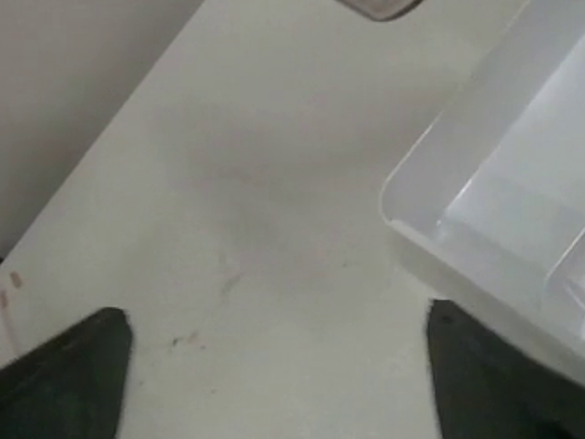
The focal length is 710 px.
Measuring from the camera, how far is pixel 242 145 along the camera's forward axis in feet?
1.581

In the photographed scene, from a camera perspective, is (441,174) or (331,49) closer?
(441,174)

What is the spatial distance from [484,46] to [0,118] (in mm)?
458

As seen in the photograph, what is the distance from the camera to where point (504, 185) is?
12.76 inches

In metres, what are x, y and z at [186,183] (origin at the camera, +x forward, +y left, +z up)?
(0.505, 0.075, 0.025)

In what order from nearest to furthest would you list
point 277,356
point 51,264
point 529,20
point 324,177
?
point 529,20 < point 277,356 < point 324,177 < point 51,264

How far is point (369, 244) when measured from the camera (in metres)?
0.363

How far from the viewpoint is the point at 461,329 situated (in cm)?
12.1

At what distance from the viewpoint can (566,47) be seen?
33.3cm

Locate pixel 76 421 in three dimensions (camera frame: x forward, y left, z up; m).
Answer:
(0.113, 0.034, -0.032)

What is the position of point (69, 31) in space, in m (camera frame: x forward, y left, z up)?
(0.649, 0.203, 0.171)

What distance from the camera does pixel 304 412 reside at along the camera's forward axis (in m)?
0.337

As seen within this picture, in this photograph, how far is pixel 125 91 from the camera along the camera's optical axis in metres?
0.700

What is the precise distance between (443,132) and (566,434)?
0.813ft

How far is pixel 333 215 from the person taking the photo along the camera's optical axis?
15.40 inches

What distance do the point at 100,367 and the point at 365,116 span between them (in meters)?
0.311

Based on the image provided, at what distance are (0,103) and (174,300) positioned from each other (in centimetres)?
31.6

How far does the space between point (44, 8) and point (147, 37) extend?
0.099 metres

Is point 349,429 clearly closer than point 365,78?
Yes

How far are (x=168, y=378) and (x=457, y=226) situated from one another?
7.60 inches

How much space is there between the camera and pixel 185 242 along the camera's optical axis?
471 millimetres

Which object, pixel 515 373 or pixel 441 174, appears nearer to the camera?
pixel 515 373

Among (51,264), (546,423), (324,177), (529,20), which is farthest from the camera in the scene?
(51,264)
